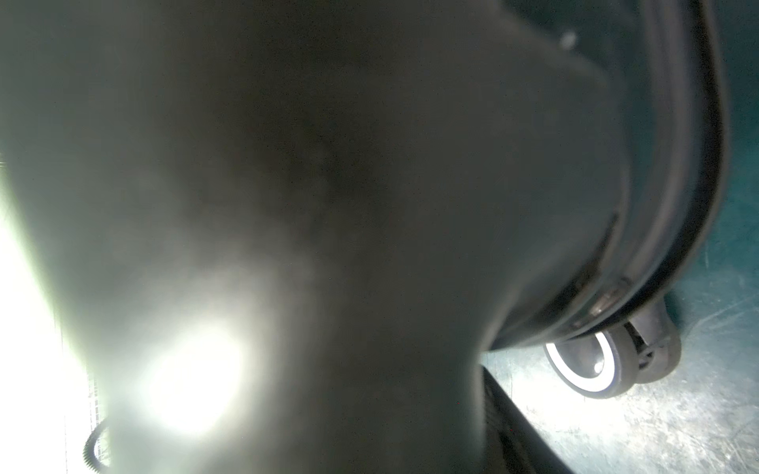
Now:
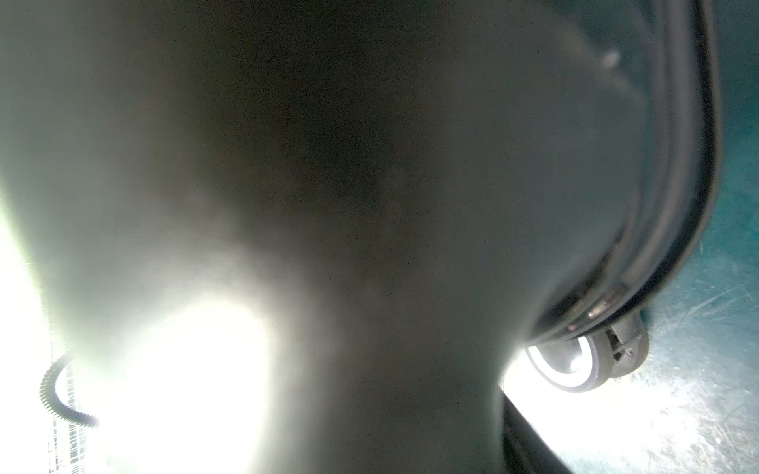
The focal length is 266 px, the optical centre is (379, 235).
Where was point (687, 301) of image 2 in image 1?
[693, 314]
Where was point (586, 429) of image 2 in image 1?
[594, 439]
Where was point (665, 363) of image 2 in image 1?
[672, 376]
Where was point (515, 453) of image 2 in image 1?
on the gripper
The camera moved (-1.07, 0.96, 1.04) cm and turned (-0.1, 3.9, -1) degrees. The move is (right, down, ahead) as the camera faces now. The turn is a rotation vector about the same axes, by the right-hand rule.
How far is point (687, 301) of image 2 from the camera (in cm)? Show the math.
Same point in image 1: (693, 314)
Lens distortion: small
Without the rotation = (693, 314) rotated by (0.1, -3.9, 1) degrees = (651, 313)
Parallax in x = 651 - 687 = -36 px
Pixels from centre = 651 - 379 = 272 px
Depth = (focal length · move right - pixels from centre · move ahead) / parallax = (266 · (-1.07) - 272 · 1.04) / (-36) = (-284.62 - 282.88) / (-36) = -567.5 / (-36) = 15.8 cm
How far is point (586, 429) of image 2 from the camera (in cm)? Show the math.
Same point in image 1: (594, 439)
Lens distortion: small, but non-square pixels can throw off triangulation
Depth by eye ≈ 20.1 cm
